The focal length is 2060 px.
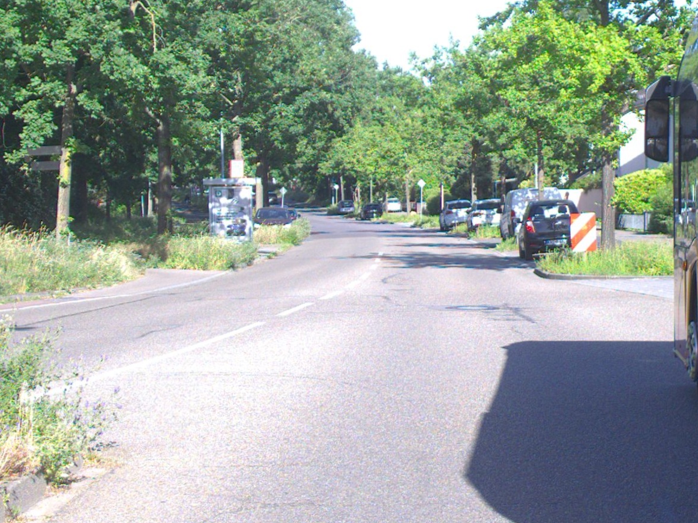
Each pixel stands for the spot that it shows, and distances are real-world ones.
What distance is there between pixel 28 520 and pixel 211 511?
106 centimetres

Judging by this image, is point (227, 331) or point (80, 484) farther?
point (227, 331)

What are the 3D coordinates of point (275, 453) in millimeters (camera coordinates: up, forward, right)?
(-1164, 12606, -446)

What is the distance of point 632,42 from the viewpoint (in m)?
39.6

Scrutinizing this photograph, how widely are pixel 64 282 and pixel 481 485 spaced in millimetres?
28194

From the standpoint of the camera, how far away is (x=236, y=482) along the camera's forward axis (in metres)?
11.4

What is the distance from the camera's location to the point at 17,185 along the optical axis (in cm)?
7411

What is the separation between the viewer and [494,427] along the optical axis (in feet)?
46.0

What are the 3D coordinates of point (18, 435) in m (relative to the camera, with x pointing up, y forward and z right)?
(-0.76, 9.14, -1.46)

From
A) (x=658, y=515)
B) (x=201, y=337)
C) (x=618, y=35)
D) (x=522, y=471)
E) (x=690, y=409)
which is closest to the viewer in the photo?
(x=658, y=515)

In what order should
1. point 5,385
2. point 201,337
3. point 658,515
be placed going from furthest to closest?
1. point 201,337
2. point 5,385
3. point 658,515

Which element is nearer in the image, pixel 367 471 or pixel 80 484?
pixel 80 484

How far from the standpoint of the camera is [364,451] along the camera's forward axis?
12720mm

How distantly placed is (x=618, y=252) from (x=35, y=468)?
3145 cm

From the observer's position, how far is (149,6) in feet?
144

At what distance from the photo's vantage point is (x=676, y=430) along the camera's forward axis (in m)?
13.8

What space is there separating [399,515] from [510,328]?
1471 cm

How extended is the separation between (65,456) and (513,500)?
233cm

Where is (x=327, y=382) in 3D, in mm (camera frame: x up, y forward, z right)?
(-1028, 17547, -178)

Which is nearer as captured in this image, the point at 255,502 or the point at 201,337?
the point at 255,502

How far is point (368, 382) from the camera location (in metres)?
17.5

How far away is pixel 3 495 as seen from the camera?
8470 mm

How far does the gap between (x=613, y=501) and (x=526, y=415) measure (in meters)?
4.06
